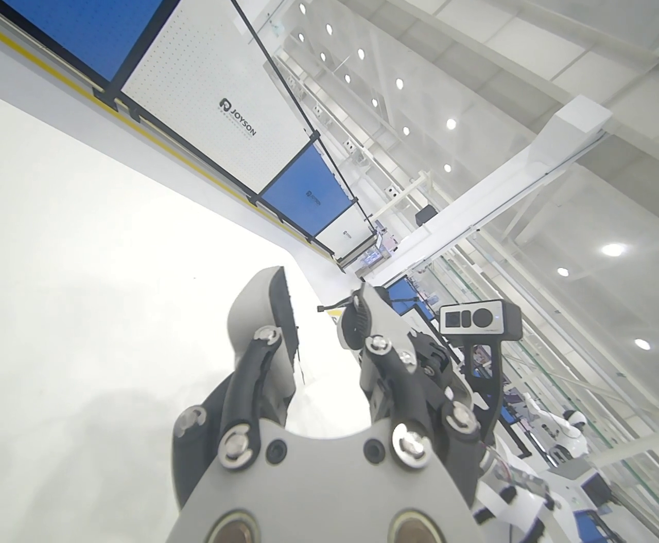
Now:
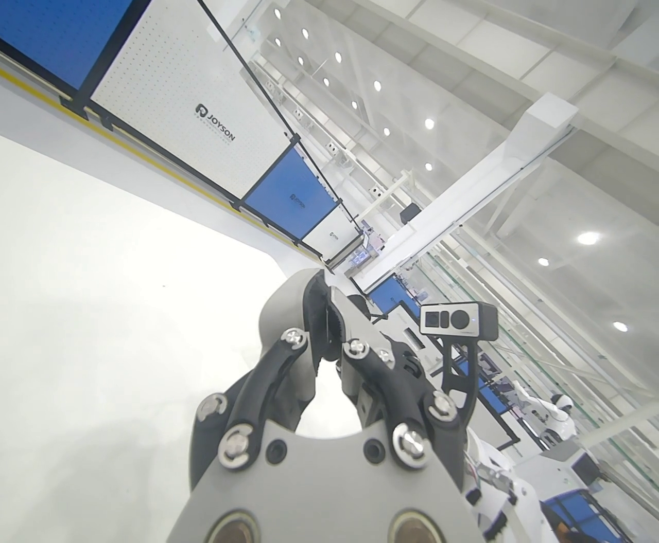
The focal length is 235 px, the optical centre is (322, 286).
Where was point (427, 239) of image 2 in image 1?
[441, 243]
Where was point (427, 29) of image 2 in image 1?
[454, 28]
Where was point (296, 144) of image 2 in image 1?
[316, 140]
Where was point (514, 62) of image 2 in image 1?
[543, 64]
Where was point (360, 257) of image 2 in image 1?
[372, 257]
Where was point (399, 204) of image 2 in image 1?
[414, 206]
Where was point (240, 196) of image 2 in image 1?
[257, 191]
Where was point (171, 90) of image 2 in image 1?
[196, 83]
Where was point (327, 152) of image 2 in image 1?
[344, 150]
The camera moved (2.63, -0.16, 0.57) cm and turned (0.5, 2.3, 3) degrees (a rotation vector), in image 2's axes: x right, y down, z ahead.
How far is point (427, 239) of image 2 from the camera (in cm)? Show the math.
Same point in image 1: (441, 243)
Lens distortion: small
With the camera's turn undone = (441, 243) rotated by (-0.5, -2.3, -3) degrees = (427, 240)
Shift in y = 240 - 239 = 1 px, too small to triangulate
Estimated depth ≈ 312.3 cm
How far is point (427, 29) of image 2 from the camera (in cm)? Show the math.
Same point in image 1: (454, 28)
Lens distortion: too large to triangulate
Estimated depth ≈ 274.7 cm
